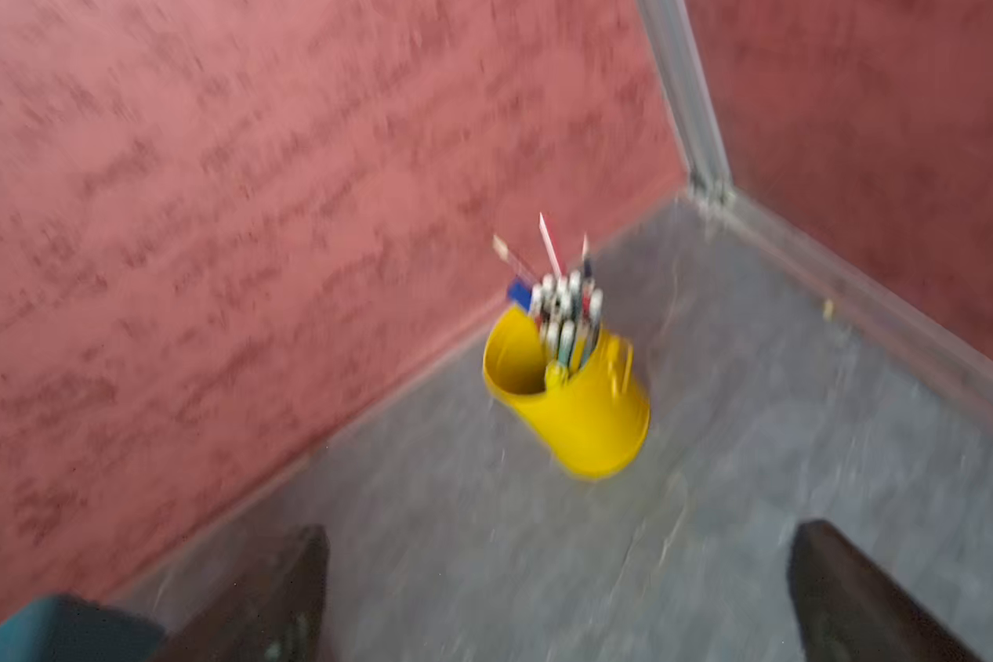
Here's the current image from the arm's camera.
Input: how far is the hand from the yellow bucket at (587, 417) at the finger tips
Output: roughly 291 millimetres
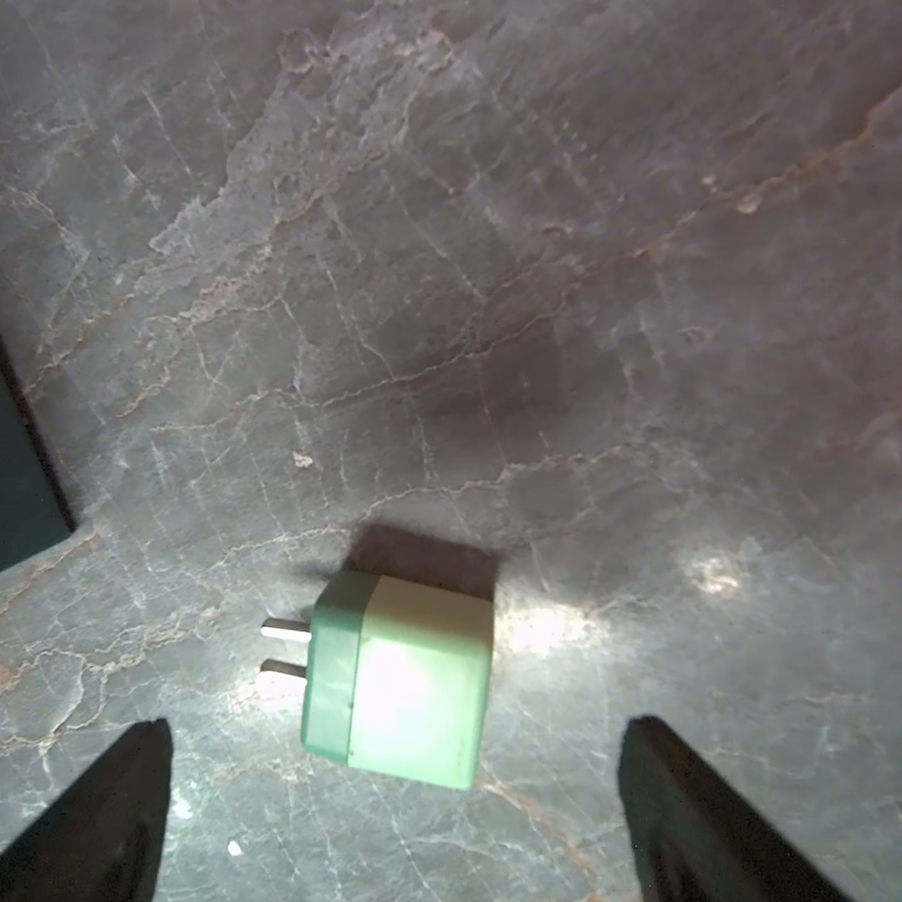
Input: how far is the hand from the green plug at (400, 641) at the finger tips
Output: roughly 41 millimetres
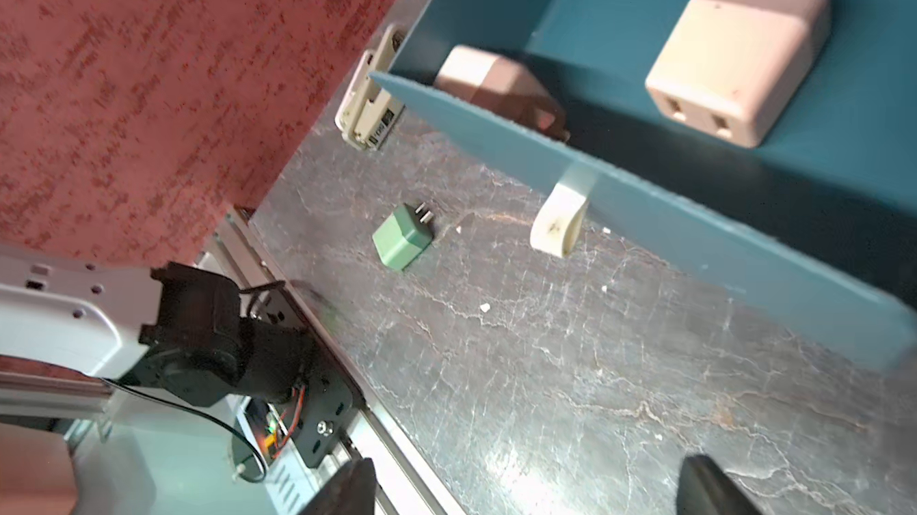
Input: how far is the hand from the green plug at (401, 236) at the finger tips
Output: roughly 342 millimetres
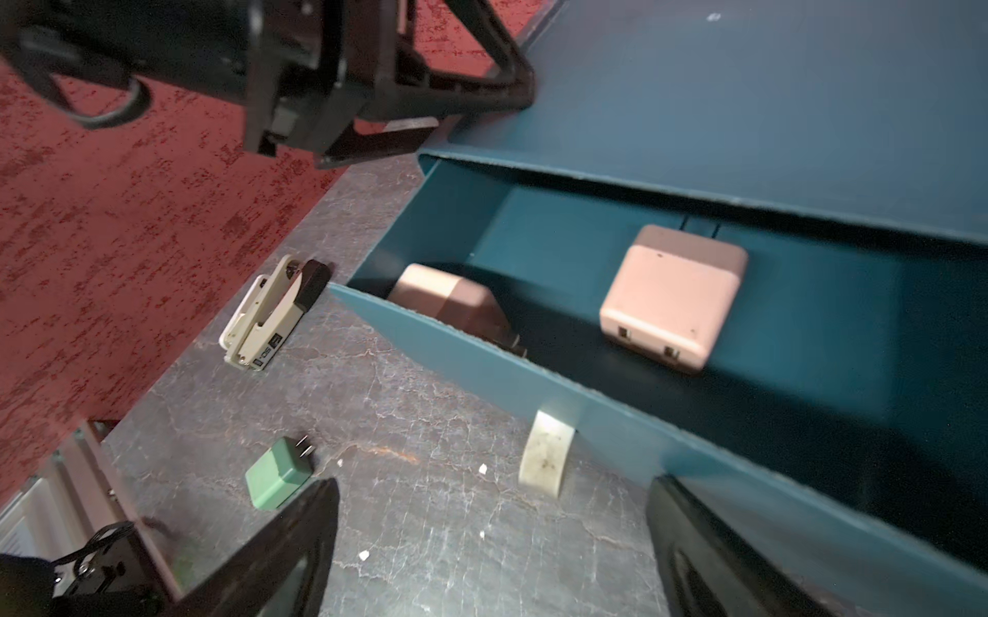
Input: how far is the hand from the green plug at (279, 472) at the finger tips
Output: roughly 304 millimetres
